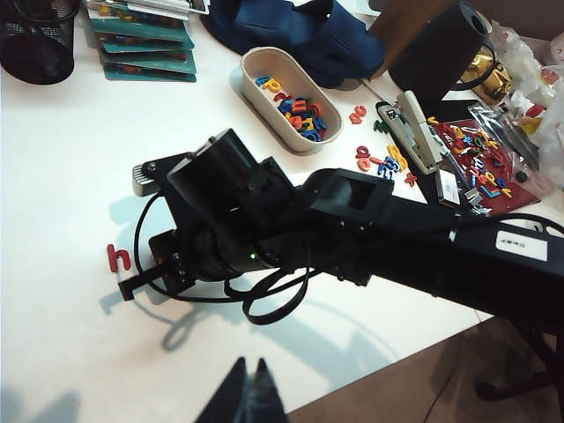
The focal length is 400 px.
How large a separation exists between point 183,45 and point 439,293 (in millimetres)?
522

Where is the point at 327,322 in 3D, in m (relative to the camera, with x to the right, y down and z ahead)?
(0.049, 0.144, 0.523)

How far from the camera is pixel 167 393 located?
1.335 feet

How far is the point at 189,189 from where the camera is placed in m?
0.286

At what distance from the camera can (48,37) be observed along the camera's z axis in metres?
0.485

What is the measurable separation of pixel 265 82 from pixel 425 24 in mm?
315

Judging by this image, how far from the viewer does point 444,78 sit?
82.2cm

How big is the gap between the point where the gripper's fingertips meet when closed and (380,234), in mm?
178

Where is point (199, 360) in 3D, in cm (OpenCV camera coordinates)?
(-9.7, 16.0, 43.4)

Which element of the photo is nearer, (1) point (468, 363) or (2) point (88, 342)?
(2) point (88, 342)

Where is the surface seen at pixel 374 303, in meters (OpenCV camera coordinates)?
(0.121, 0.129, 0.569)

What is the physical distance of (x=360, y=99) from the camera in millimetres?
785

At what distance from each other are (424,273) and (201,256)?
0.190 meters

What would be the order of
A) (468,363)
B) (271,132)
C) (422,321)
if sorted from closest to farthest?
(422,321)
(271,132)
(468,363)

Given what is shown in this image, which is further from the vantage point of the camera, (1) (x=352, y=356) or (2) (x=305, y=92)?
(2) (x=305, y=92)

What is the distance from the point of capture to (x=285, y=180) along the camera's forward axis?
0.305 meters

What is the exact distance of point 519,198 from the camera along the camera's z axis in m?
0.848

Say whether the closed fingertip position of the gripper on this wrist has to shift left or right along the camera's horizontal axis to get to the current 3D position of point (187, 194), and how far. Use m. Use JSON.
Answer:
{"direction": "left", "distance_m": 0.064}

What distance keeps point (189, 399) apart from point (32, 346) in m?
0.158

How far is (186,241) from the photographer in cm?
36.5

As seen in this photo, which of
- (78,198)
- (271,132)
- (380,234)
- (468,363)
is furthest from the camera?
(468,363)

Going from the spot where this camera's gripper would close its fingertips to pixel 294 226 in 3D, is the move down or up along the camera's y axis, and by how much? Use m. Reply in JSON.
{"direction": "up", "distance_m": 0.029}

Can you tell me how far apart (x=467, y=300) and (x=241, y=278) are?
0.301 m

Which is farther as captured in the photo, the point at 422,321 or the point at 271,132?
the point at 271,132

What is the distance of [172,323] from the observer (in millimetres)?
440

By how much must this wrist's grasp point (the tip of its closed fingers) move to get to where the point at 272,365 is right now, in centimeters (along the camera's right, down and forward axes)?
(-1.0, 14.0, 37.2)

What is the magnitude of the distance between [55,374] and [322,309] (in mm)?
303
